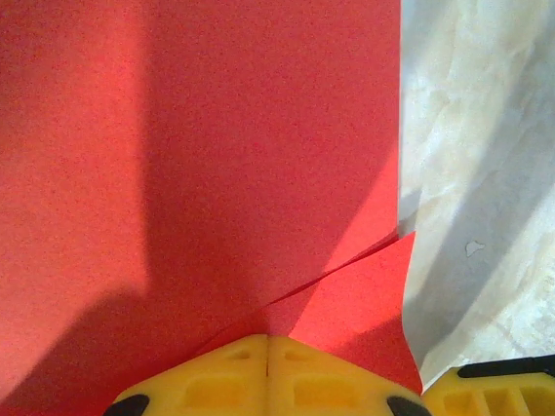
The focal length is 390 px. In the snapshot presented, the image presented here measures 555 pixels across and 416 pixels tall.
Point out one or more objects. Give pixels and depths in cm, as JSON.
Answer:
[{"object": "paper", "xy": [202, 144], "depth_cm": 6.7}]

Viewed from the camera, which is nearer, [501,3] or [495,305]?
[501,3]

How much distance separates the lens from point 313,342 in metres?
0.103

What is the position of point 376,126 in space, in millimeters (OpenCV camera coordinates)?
(24, -19, 92)

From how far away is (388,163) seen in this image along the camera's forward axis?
0.327ft

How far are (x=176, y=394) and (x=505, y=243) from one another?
159mm

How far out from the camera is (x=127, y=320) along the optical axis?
68mm

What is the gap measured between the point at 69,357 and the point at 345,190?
67 mm

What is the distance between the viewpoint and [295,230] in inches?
3.42

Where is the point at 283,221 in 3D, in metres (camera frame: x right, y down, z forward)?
(0.001, 0.003, 0.084)

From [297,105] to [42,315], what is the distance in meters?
0.058

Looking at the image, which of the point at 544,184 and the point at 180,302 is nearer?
the point at 180,302

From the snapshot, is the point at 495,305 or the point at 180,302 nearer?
the point at 180,302

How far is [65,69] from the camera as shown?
5.1 cm

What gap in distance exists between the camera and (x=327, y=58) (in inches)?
3.05

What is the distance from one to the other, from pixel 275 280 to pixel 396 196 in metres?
0.042

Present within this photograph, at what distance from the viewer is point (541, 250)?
0.672 feet

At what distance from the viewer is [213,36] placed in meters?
0.062
